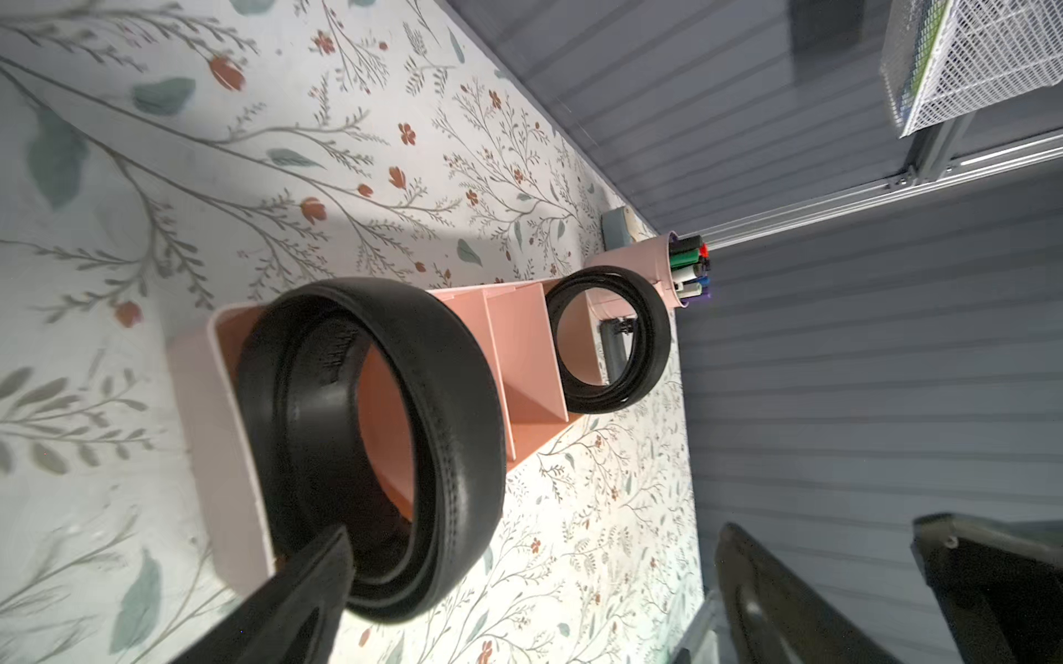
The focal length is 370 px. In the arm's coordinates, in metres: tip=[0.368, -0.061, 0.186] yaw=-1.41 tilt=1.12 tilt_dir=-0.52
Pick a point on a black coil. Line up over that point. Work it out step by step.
Black coil: at (448, 432)
Spot straight below the gripper: (451, 530)
Gap right in the picture ≈ -0.007 m
Gap up in the picture ≈ 0.026 m
Picture right, in the arm's axes = (cos(yaw), sin(yaw)) = (cos(-1.41), sin(-1.41)) = (0.160, -0.987)
Picture up, in the arm's axes = (-sin(yaw), cos(yaw)) = (0.987, 0.160)
Move = gap right · picture right + gap up · picture up = -0.007 · (0.160, -0.987) + 0.026 · (0.987, 0.160) = (0.025, 0.011) m
Goal = tip + move = (0.368, -0.061) + (0.025, 0.011) = (0.393, -0.050) m
Distance to move = √(0.025² + 0.011²) = 0.027 m
Lined up already (within 0.02 m)? 0.027 ≥ 0.02, so no
